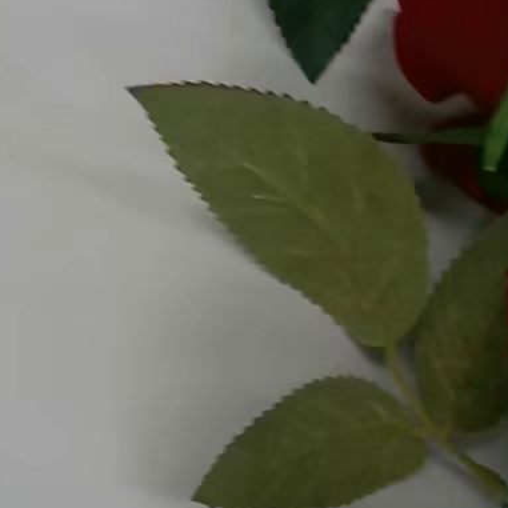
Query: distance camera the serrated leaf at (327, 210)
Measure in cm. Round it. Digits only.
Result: 11
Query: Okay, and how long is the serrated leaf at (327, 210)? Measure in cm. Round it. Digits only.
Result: 7
